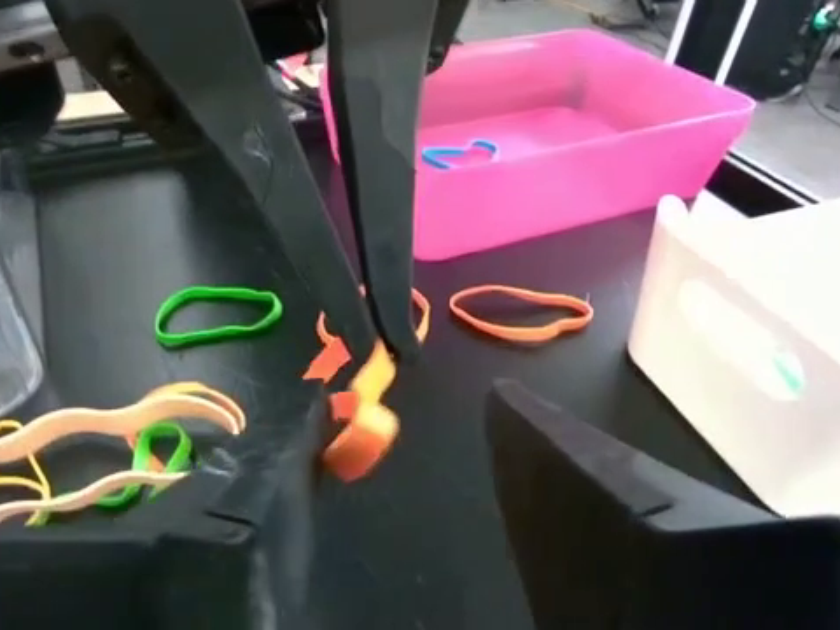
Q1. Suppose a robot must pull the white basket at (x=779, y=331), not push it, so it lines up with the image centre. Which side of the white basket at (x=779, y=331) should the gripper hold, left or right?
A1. left

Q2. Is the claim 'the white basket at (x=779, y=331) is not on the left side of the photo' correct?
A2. yes

